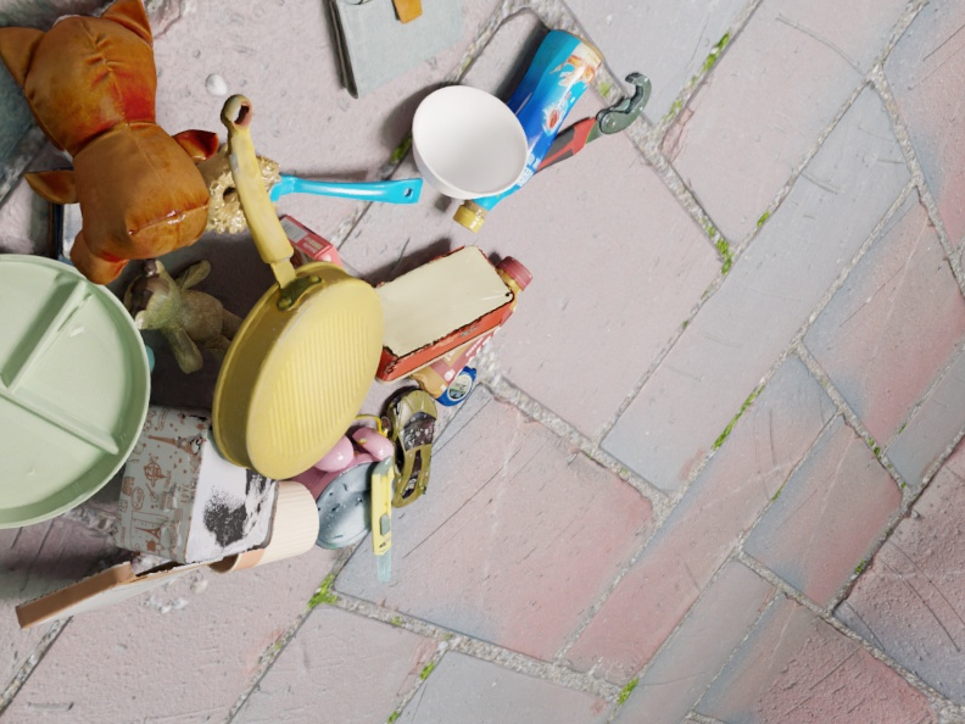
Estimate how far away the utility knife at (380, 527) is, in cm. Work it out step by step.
Edge pixels: (382, 459), (382, 582)
Actual size across the view ≈ 13.8 cm
Size in the image = 582 - 459 = 123 px
Focal length ≈ 1120 px
Depth = focal length * actual size / size in the image = 1120 * 13.8 / 123 = 125.7 cm
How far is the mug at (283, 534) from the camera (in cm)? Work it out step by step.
Edge pixels: (299, 483), (222, 573)
Actual size across the view ≈ 12.4 cm
Size in the image = sqrt((299 - 222)^2 + (573 - 483)^2) = 118 px
Depth = focal length * actual size / size in the image = 1120 * 12.4 / 118 = 117.7 cm
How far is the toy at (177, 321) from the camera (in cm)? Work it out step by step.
Edge pixels: (142, 263), (201, 368)
Actual size across the view ≈ 10.9 cm
Size in the image = sqrt((201 - 142)^2 + (368 - 263)^2) = 120 px
Depth = focal length * actual size / size in the image = 1120 * 10.9 / 120 = 101.7 cm
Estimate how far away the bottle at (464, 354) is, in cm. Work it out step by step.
Edge pixels: (525, 267), (429, 394)
Actual size across the view ≈ 17.7 cm
Size in the image = sqrt((525 - 429)^2 + (394 - 267)^2) = 159 px
Depth = focal length * actual size / size in the image = 1120 * 17.7 / 159 = 124.7 cm
